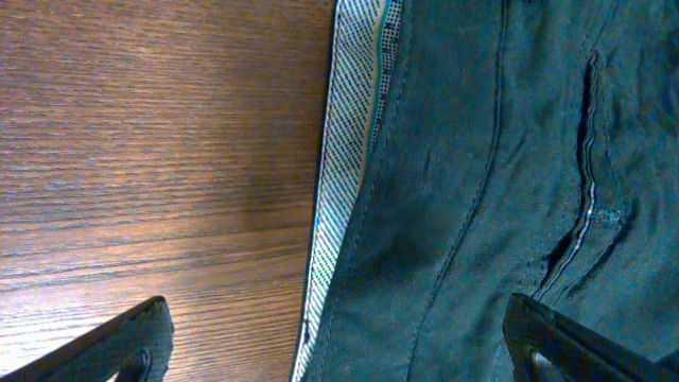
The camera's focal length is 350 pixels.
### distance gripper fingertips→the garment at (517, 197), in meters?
approx. 0.130 meters

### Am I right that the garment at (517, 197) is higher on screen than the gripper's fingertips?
yes

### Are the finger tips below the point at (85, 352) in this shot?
no

